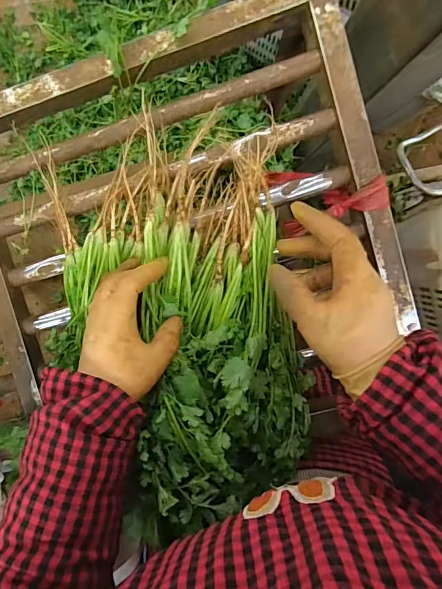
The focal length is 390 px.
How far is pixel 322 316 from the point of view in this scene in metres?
0.319

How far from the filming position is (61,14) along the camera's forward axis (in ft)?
3.744

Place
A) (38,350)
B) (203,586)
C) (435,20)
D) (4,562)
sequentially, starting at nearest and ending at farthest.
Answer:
(203,586) → (4,562) → (435,20) → (38,350)

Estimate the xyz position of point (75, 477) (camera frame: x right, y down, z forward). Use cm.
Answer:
(-11.5, 14.2, 29.0)

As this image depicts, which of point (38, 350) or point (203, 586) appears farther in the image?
point (38, 350)

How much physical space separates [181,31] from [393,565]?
451 millimetres

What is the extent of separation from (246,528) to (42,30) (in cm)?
144.6

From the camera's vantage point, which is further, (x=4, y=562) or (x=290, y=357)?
(x=290, y=357)

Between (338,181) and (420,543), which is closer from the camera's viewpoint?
(420,543)

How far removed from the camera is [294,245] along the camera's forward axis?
0.374m

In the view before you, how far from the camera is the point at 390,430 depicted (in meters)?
0.307

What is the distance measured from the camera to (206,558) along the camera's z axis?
0.253 meters

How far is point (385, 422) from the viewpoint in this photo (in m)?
0.307

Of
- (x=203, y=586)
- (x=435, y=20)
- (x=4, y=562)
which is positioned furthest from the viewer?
(x=435, y=20)

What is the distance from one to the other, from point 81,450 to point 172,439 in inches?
3.47

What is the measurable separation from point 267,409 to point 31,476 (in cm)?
22.0

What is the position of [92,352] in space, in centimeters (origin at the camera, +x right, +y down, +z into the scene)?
(-11.7, 5.2, 33.6)

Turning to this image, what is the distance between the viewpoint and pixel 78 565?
28.7 cm

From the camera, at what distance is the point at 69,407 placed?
0.303 meters

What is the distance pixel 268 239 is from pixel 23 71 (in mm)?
1210

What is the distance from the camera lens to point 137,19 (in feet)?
3.562

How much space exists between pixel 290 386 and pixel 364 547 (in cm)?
19.4

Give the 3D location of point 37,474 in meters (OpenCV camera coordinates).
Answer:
(-0.146, 0.143, 0.291)
